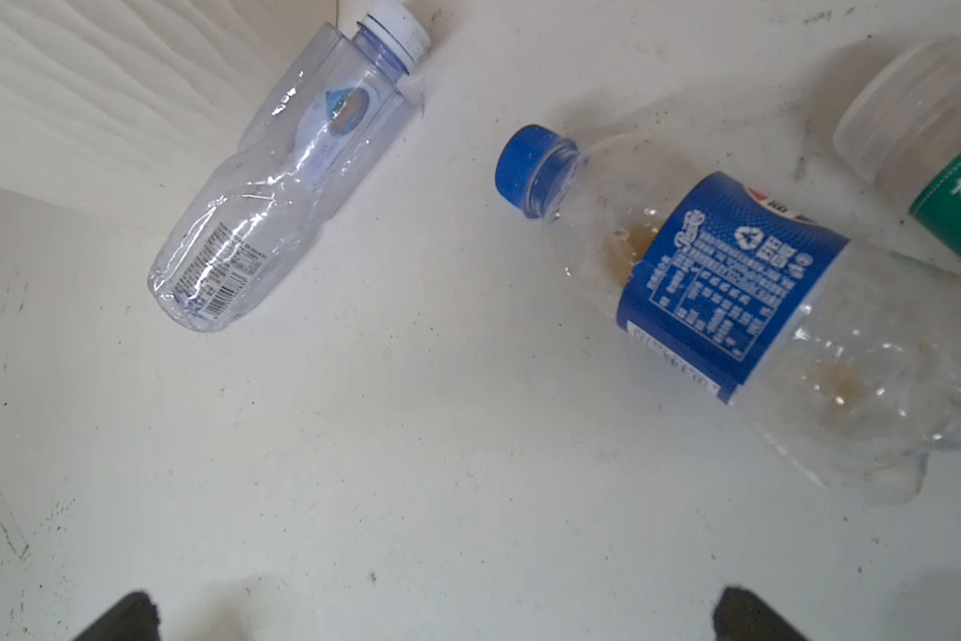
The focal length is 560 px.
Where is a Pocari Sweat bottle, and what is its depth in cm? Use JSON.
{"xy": [338, 106], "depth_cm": 25.9}
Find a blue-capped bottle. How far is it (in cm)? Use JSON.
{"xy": [802, 321], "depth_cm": 14.7}
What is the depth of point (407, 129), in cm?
29.6
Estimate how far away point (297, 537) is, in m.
0.27
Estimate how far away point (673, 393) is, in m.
0.21
